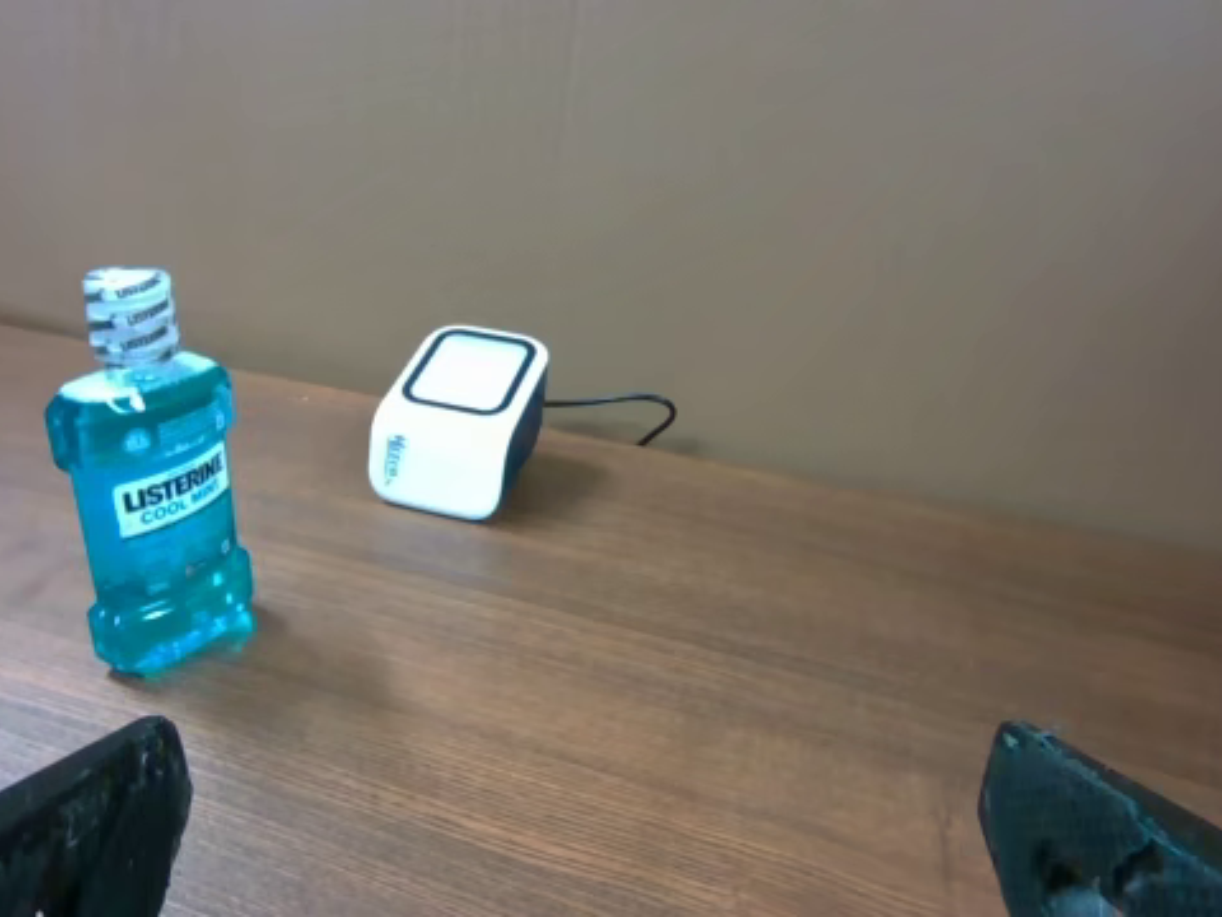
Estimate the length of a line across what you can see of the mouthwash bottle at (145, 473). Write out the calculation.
Actual size: about 17.4 cm
Opposite edges: (124, 269), (167, 669)
Size in the image = sqrt((167 - 124)^2 + (669 - 269)^2) = 402 px
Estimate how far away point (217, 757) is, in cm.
33.0
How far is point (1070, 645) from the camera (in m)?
0.46
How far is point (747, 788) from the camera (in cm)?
34.3
